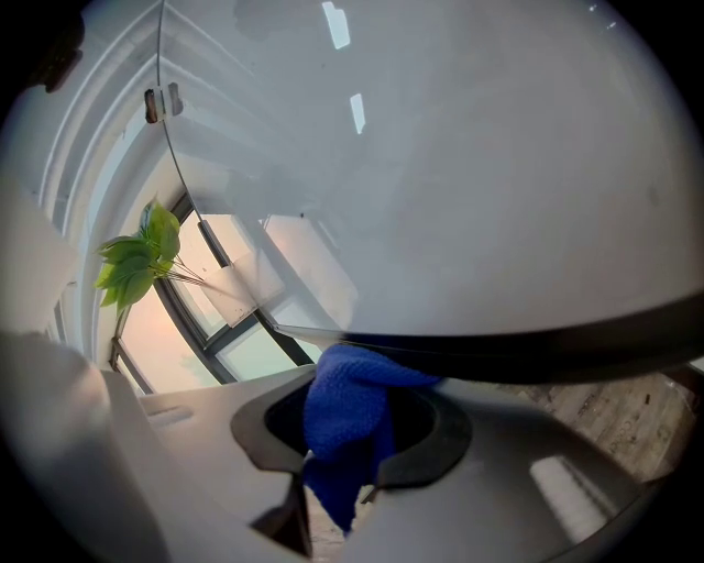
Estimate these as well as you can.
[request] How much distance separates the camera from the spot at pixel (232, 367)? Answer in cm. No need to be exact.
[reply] About 95 cm.
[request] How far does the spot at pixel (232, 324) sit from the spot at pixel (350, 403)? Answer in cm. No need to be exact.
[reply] About 29 cm.
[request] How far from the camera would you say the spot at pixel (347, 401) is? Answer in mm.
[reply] About 70 mm.
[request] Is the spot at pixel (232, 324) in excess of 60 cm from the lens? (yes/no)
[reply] No.
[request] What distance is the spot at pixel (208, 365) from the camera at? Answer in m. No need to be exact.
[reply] About 0.87 m.
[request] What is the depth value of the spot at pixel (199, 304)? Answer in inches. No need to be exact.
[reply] About 35 in.
